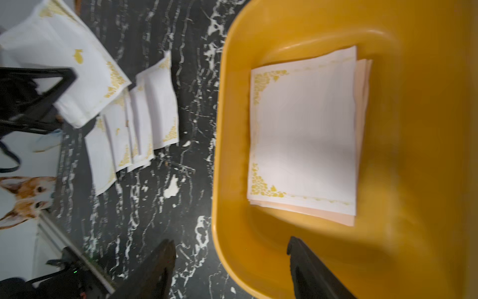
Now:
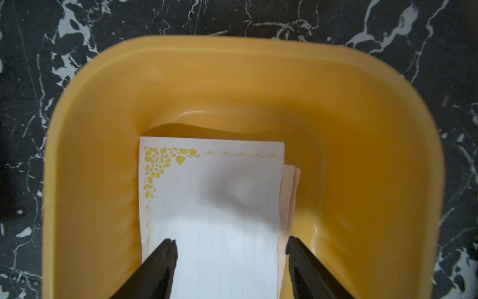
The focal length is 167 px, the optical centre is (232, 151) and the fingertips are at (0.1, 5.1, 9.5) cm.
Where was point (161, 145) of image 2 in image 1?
[264, 71]
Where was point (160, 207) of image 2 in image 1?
[264, 109]
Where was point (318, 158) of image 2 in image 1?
[392, 51]
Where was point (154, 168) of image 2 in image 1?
[259, 86]
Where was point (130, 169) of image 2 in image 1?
[246, 86]
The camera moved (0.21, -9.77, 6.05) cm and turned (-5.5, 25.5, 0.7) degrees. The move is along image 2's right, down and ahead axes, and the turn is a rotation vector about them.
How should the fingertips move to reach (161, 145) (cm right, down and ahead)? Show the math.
In image 1: (264, 71)
Lens distortion: small, but non-square pixels can throw off triangulation
Depth ~ 11.7 cm
Right of the camera = (x - centre x) * depth / focal length = (161 - 232) * 11.7 / 167 = -5.0 cm
Down from the camera = (y - centre y) * depth / focal length = (145 - 151) * 11.7 / 167 = -0.4 cm
From the fingertips = (right, down, depth) - fingertips = (-5.0, -0.4, 11.7) - (0.1, 5.1, 9.5) = (-5.1, -5.5, 2.2) cm
Between the fingers? no
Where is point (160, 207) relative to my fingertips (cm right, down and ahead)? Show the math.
In image 1: (264, 109)
Lens distortion: small
Without the rotation = (264, 109) rotated by (5.5, -25.5, -0.7) degrees = (187, 90)
Disparity in y = 90 - 207 = -117 px
Pixels from centre = 90 - 151 = -61 px
Depth = (focal length * move down - pixels from centre * move ahead) / disparity = (167 * (-9.77) - (-61) * 6.05) / (-117) = (-1631.59 - (-369.05)) / (-117) = -1262.54 / (-117) = 10.8 cm
Right of the camera ~ -4.6 cm
Down from the camera ~ 3.4 cm
From the fingertips = (right, down, depth) - fingertips = (-4.6, 3.4, 10.8) - (0.1, 5.1, 9.5) = (-4.7, -1.7, 1.3) cm
Between the fingers? no
